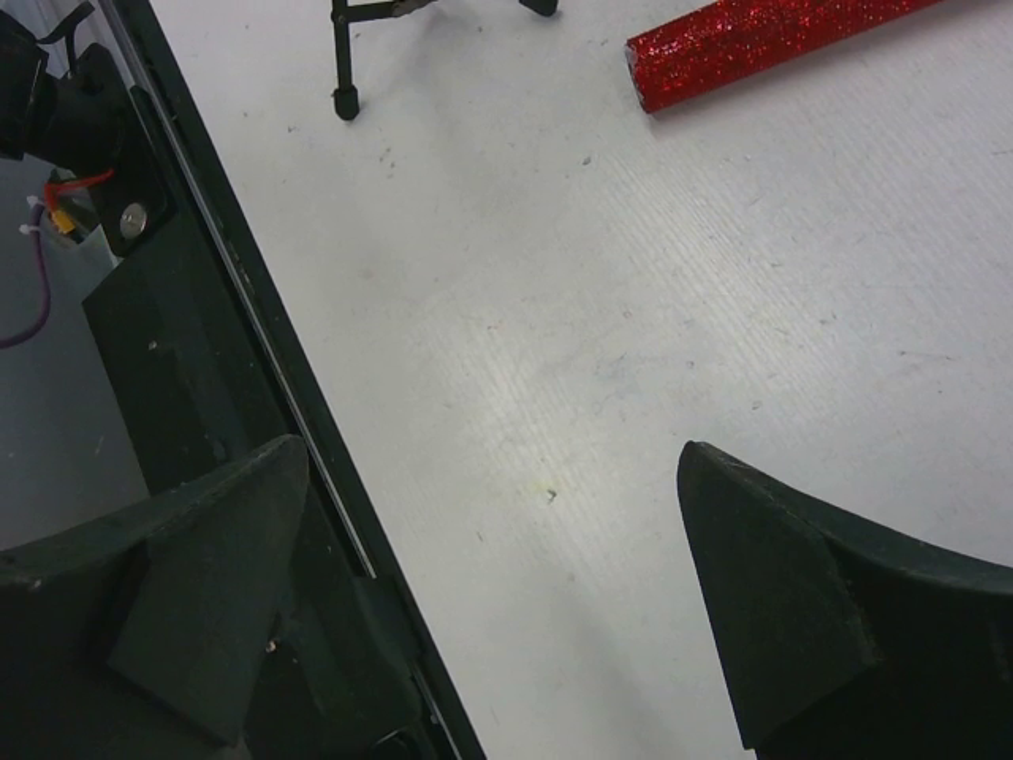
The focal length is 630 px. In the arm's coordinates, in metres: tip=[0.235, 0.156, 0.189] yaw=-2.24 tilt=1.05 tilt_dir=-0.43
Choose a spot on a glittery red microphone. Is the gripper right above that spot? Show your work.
Glittery red microphone: at (725, 40)
Spot straight below the gripper: (637, 458)
Offset right in the image ≈ 0.055 m
Offset up in the image ≈ 0.201 m
Image right, in the arm's axes = (cos(yaw), sin(yaw)) = (cos(-2.24), sin(-2.24)) = (-0.620, -0.784)
Image up, in the arm's axes = (-sin(yaw), cos(yaw)) = (0.784, -0.620)
Move = offset right × image right + offset up × image up = 0.055 × (-0.620, -0.784) + 0.201 × (0.784, -0.620) = (0.123, -0.168) m
Goal = tip + move = (0.235, 0.156) + (0.123, -0.168) = (0.358, -0.012) m
Distance to move = √(0.123² + (-0.168)²) = 0.208 m
Lined up (within 0.02 m)? 0.208 ≥ 0.02, so no
